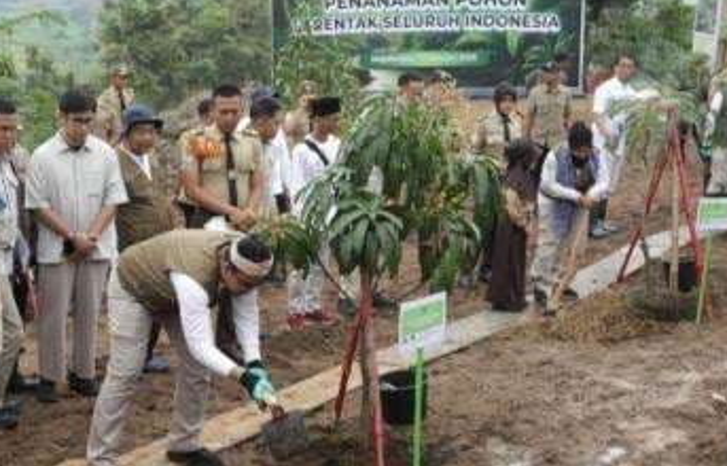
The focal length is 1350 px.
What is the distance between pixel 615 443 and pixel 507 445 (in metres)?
0.58

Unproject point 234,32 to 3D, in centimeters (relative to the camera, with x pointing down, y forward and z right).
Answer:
(-398, 2689, -257)

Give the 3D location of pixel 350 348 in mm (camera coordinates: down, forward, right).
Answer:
(624, 7265, -69)

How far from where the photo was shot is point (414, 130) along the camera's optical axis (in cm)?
673

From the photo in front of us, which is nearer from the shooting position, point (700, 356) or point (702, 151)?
point (700, 356)

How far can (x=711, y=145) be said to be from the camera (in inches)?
501

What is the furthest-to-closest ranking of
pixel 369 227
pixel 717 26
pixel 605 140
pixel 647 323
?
pixel 717 26 → pixel 605 140 → pixel 647 323 → pixel 369 227

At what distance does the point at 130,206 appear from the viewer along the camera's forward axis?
27.7 ft

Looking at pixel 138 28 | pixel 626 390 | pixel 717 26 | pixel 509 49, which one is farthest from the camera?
pixel 138 28

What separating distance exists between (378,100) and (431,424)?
2019 millimetres

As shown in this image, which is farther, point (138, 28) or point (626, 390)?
point (138, 28)

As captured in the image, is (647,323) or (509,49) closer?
(647,323)

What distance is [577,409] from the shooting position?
789 cm

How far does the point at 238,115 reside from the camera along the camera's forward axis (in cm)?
892

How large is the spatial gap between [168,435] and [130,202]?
168cm

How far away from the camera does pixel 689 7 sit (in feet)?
85.3

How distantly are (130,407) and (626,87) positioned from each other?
6829 millimetres

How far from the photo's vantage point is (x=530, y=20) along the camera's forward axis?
2049 cm

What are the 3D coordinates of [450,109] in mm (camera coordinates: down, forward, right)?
(-674, 7415, 472)

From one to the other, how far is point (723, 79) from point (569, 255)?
3237 millimetres

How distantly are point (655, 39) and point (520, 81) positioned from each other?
419 centimetres

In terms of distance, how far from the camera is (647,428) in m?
7.54

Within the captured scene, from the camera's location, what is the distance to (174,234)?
6.45 meters
